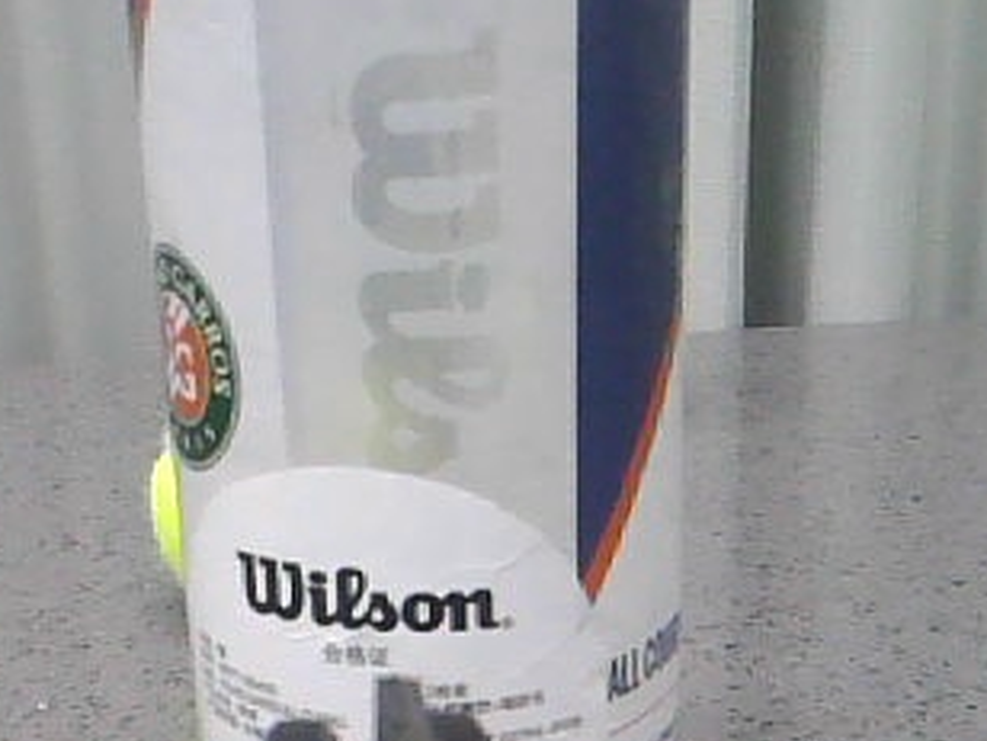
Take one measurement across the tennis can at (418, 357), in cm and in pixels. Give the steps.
True span ~ 6.8 cm
Edges: (165, 357), (677, 357)
Span in the image = 677 - 165 = 512 px
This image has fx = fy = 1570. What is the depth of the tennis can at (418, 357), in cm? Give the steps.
Depth = focal length * true span / span in the image = 1570 * 6.8 / 512 = 20.9 cm
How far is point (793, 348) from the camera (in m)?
0.638
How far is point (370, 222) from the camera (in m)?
0.187
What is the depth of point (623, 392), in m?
0.202
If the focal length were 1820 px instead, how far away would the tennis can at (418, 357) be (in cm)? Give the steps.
Depth = focal length * true span / span in the image = 1820 * 6.8 / 512 = 24.2 cm
